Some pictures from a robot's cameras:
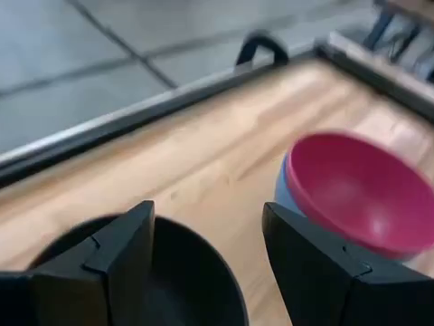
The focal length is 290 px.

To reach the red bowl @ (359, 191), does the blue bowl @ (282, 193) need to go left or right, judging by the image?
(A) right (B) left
A
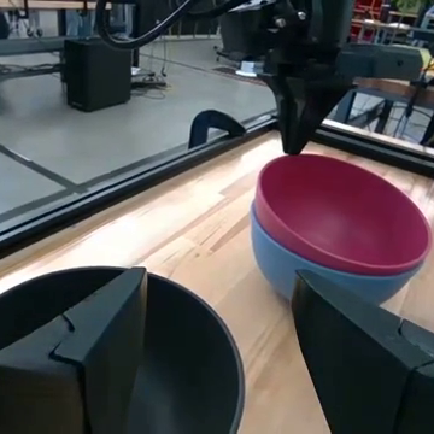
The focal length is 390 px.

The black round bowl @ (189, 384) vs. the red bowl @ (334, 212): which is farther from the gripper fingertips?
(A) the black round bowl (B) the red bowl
B
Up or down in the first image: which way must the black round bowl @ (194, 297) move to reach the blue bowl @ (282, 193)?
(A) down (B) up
B
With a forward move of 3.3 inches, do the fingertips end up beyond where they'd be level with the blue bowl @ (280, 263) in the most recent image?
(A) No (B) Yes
A
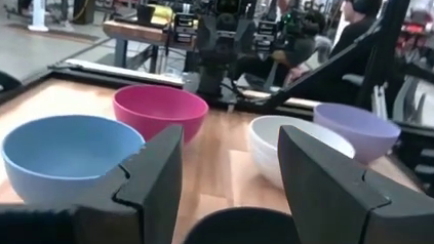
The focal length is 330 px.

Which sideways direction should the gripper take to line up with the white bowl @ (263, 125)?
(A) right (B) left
A
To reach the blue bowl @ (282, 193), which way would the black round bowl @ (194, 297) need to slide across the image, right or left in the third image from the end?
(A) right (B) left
A
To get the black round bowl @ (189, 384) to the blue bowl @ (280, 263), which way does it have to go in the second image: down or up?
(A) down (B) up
B
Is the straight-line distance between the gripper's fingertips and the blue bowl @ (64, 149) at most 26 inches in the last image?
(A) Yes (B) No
A
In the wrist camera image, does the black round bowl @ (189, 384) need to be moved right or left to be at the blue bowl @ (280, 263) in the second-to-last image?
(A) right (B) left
A
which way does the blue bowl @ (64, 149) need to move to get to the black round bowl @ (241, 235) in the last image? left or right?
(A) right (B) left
A
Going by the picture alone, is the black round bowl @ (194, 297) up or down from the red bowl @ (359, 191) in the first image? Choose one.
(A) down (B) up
A
